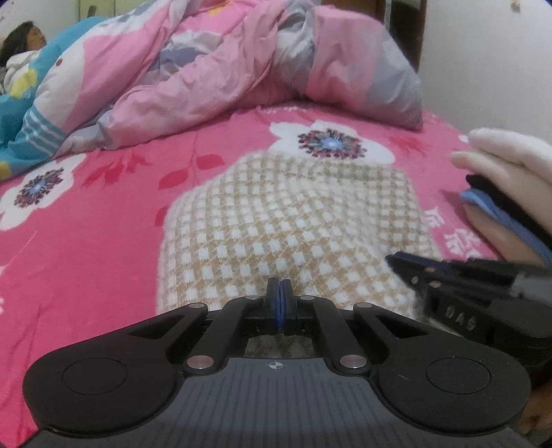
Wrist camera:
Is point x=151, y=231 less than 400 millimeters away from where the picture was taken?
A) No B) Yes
B)
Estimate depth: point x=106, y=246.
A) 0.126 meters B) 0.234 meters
B)
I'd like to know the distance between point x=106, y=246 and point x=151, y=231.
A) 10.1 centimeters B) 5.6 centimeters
B)
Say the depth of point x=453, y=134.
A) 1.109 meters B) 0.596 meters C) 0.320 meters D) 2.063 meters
B)
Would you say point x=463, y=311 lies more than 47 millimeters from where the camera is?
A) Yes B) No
A)
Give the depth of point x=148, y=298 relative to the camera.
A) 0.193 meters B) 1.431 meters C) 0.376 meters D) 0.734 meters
A)
